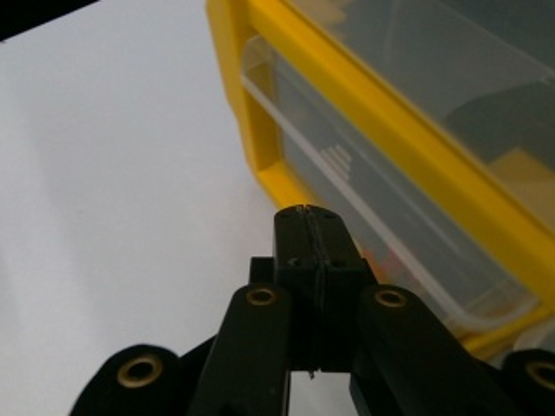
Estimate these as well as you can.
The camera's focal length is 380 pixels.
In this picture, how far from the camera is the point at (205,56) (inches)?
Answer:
Roughly 11.5 in.
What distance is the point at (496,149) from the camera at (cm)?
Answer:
The depth is 8.5 cm.
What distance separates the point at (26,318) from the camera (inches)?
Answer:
The point at (26,318) sits about 7.8 in away.
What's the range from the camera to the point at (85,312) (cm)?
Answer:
It's about 19.8 cm away.
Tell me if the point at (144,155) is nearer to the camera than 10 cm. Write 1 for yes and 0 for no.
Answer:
0
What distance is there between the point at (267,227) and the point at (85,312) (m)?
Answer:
approx 0.108 m
